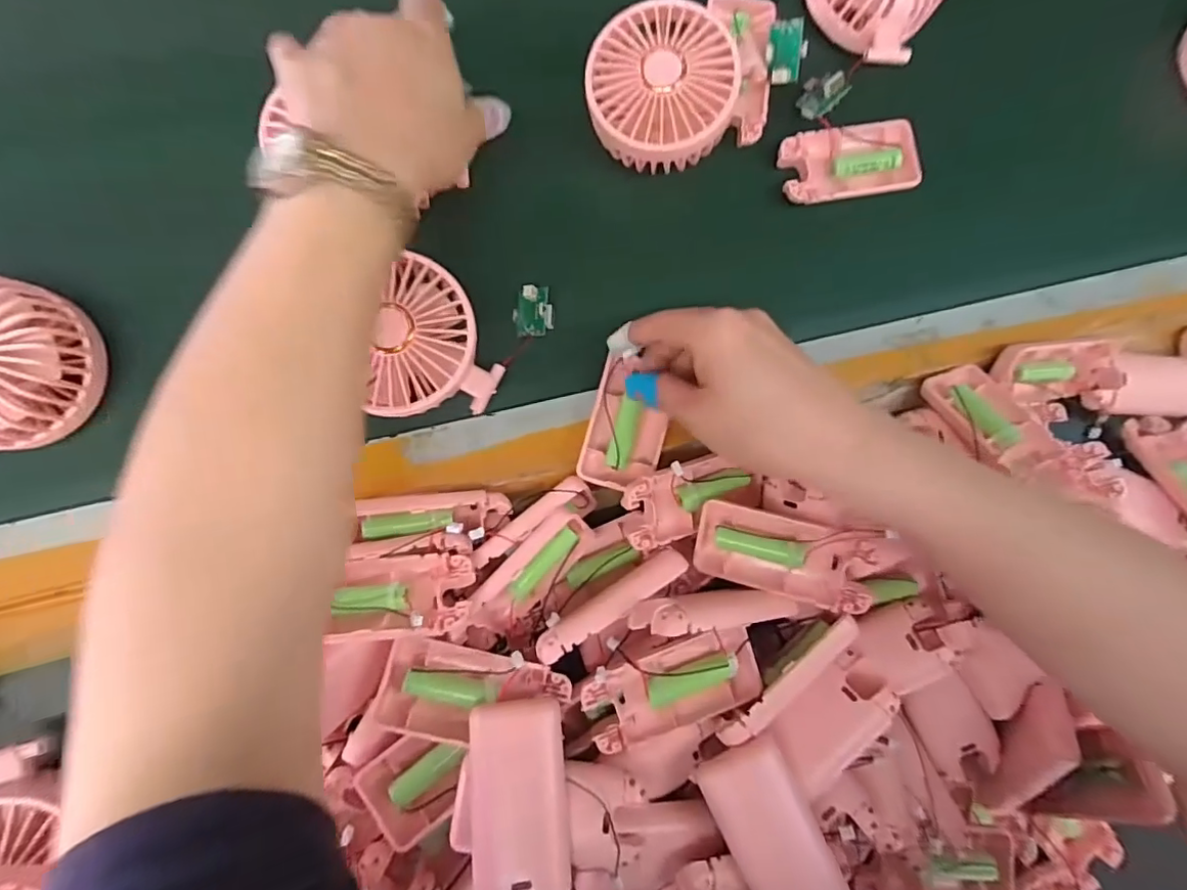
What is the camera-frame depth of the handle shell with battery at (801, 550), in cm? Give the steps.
Opposite edges: (693, 549), (912, 593)
Physical span parallel to the image plane ~ 12.3 cm
Apparent span = sqrt((912 - 693)**2 + (593 - 549)**2) = 223 px
Focal length ~ 580 px
Depth = focal length * physical span / apparent span = 580 * 12.3 / 223 = 32.0 cm
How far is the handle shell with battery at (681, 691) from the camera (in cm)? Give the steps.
Opposite edges: (585, 715), (754, 654)
Physical span parallel to the image plane ~ 9.7 cm
Apparent span = sqrt((754 - 585)**2 + (715 - 654)**2) = 180 px
Depth = focal length * physical span / apparent span = 580 * 9.7 / 180 = 31.3 cm
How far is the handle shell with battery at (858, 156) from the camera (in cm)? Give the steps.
Opposite edges: (778, 168), (917, 148)
Physical span parallel to the image plane ~ 9.5 cm
Apparent span = sqrt((917 - 778)**2 + (168 - 148)**2) = 140 px
Depth = focal length * physical span / apparent span = 580 * 9.5 / 140 = 39.4 cm
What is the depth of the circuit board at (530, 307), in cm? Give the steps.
Opposite edges: (532, 283), (532, 337)
Physical span parallel to the image plane ~ 3.3 cm
Apparent span = 337 - 283 = 54 px
Depth = focal length * physical span / apparent span = 580 * 3.3 / 54 = 35.4 cm
